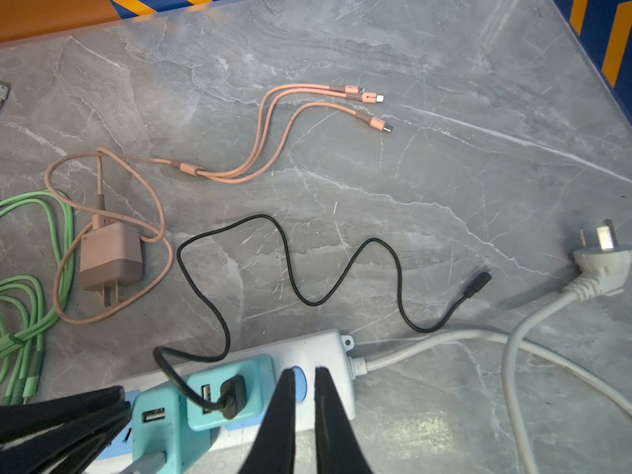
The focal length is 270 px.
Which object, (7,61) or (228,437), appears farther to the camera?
(7,61)

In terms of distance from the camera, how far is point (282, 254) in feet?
0.78

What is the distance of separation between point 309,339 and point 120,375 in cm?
16.2

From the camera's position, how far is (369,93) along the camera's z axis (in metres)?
0.28

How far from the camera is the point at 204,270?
23.5 cm

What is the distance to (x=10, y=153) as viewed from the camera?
28.3cm

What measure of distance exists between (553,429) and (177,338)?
283 mm

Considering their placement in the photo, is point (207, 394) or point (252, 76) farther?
point (252, 76)

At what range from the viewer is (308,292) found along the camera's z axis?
226 millimetres

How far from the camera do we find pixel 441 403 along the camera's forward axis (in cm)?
19.8

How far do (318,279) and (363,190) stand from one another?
3.50 inches

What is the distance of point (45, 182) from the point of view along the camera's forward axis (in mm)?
266

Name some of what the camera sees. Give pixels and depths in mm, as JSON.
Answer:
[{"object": "teal plug", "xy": [256, 386], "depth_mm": 141}, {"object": "pink plug", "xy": [110, 258], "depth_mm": 211}, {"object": "power strip", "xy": [328, 348], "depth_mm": 183}]

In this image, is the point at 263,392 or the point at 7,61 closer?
the point at 263,392

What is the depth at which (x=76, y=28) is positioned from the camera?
0.37 metres

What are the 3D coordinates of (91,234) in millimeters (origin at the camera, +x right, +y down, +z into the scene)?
(-194, -2, 220)

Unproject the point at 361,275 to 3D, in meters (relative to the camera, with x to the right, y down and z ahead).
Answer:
(0.038, 0.030, 0.228)

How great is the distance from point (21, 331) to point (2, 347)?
0.01 m
